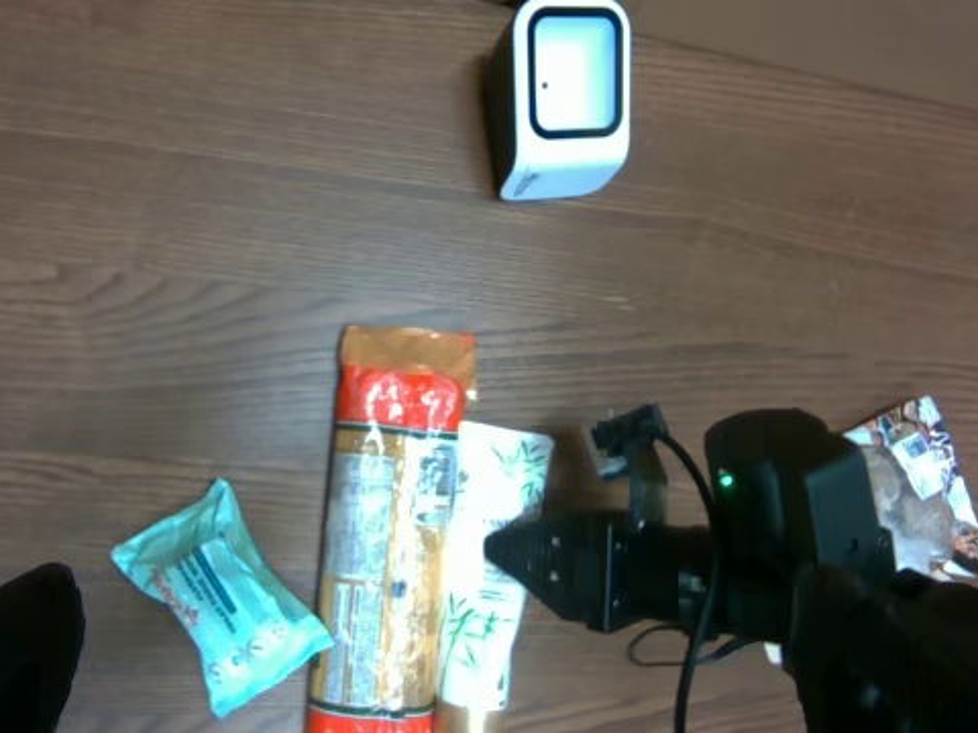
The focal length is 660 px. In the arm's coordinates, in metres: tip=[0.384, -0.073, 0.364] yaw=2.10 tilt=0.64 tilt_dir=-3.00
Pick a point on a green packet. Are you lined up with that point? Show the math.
Green packet: pixel (194, 562)
Spot straight below the gripper: (273, 484)
Error right in the picture ≈ -0.049 m
Error up in the picture ≈ -0.046 m
Picture right, in the arm's axes = (cos(yaw), sin(yaw)) = (cos(2.10), sin(2.10)) = (-0.505, 0.863)
Picture up, in the arm's axes = (-sin(yaw), cos(yaw)) = (-0.863, -0.505)
Move = error right × picture right + error up × picture up = -0.049 × (-0.505, 0.863) + (-0.046) × (-0.863, -0.505) = (0.064, -0.019) m
Target = tip + move = (0.384, -0.073) + (0.064, -0.019) = (0.448, -0.092) m
Distance to move = √(0.064² + (-0.019)²) = 0.067 m
Lined up (within 0.02 m)? 0.067 ≥ 0.02, so no
